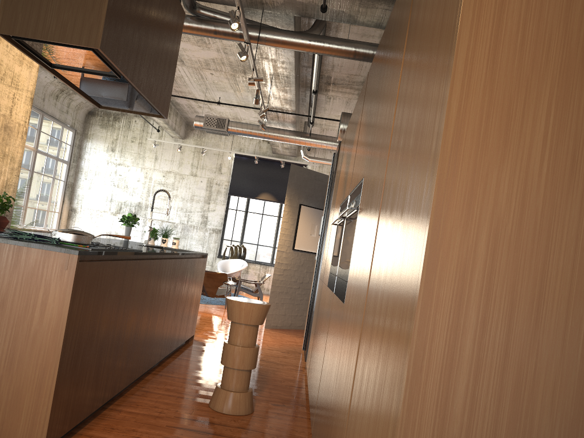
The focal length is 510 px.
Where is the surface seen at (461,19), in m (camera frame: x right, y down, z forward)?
(0.46, -0.58, 1.36)

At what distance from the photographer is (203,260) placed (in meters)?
7.13

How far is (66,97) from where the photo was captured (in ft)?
50.7

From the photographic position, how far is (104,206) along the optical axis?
16.9 m

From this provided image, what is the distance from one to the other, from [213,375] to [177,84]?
9423mm

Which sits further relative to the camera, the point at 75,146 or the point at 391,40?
the point at 75,146

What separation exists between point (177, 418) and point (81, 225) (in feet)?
47.1

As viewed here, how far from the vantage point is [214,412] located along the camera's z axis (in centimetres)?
432

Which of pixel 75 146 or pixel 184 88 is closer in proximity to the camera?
pixel 184 88

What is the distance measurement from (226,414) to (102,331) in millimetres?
1347

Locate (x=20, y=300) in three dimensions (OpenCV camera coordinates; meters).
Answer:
(-1.61, 0.39, 3.01)

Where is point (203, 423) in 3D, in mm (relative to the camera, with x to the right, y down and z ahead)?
(-702, 1498, 4025)

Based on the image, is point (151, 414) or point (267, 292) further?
point (267, 292)

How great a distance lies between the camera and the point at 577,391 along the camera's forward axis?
1318 millimetres

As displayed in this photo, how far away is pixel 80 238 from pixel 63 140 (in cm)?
1406

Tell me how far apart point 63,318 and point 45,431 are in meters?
0.67

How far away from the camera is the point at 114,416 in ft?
12.7

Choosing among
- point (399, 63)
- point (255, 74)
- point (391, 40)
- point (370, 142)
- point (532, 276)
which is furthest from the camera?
point (255, 74)

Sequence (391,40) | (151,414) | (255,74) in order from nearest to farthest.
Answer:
1. (391,40)
2. (151,414)
3. (255,74)

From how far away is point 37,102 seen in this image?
1407 centimetres

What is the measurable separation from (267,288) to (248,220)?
2.35m

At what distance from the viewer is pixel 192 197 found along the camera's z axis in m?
16.9

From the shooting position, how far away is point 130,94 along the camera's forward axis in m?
4.16
